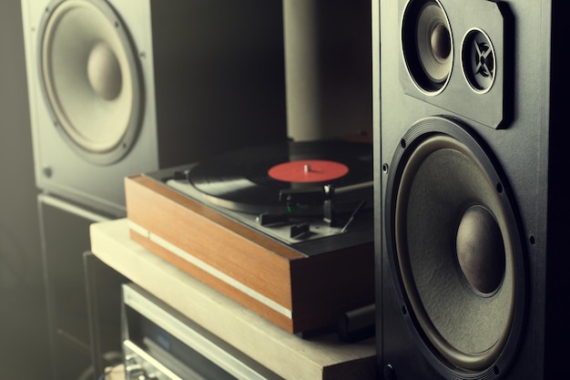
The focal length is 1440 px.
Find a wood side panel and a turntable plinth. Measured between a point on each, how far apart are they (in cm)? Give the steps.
Wood side panel: pixel (212, 238), depth ≈ 167.6 cm
Turntable plinth: pixel (249, 259), depth ≈ 160.5 cm
Difference across the image ≈ 4.9 cm
Depth difference = 167.6 − 160.5 = 7.1 cm
Distance = √(difference across the image² + depth difference²) = √(4.9² + 7.1²) = 8.6 cm
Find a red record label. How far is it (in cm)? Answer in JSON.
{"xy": [308, 171], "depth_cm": 179.3}
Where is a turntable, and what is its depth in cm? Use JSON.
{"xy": [269, 228], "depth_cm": 162.5}
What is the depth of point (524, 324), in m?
1.286
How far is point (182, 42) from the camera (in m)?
1.987
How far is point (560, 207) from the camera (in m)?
1.249
